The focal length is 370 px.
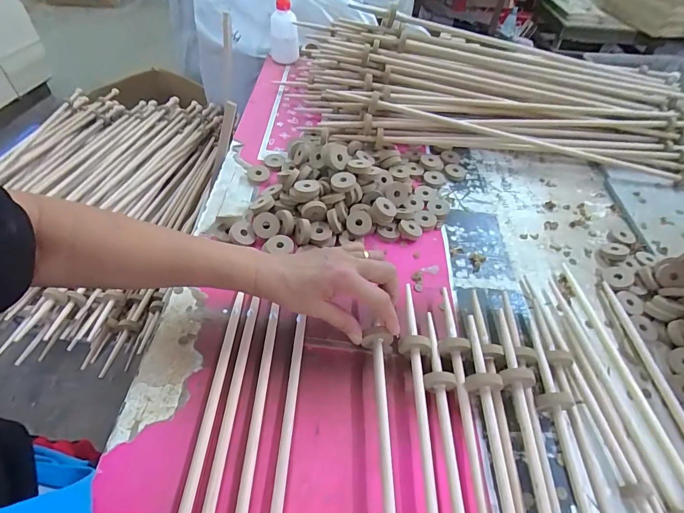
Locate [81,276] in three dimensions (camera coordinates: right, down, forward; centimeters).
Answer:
(-22.9, 1.8, 32.2)

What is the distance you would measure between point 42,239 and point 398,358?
35.3 centimetres

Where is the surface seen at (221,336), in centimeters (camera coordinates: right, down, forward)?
(-13.5, 9.0, 40.9)

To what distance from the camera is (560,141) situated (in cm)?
65.3

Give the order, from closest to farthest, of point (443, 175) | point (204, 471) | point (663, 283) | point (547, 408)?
1. point (204, 471)
2. point (547, 408)
3. point (663, 283)
4. point (443, 175)

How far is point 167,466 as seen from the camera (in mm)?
328

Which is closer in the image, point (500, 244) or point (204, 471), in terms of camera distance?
point (204, 471)

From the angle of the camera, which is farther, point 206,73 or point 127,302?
point 206,73

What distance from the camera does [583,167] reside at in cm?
66.6

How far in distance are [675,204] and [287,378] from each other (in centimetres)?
68.6

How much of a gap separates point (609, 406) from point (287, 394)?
0.347 meters

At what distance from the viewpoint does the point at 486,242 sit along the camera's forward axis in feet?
1.762

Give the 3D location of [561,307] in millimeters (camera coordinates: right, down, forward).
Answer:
(282, 66, 472)

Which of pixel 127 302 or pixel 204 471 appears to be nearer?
pixel 204 471

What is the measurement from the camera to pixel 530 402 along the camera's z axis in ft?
1.214

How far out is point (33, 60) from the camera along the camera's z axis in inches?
63.35

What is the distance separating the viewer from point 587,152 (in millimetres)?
653

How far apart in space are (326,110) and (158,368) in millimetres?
508

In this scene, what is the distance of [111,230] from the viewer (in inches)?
13.02

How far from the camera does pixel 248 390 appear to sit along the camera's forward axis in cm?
37.9

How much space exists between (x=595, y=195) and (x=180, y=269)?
65.1 cm

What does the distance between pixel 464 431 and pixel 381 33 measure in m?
0.636

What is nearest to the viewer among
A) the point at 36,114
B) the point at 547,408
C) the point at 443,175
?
the point at 547,408
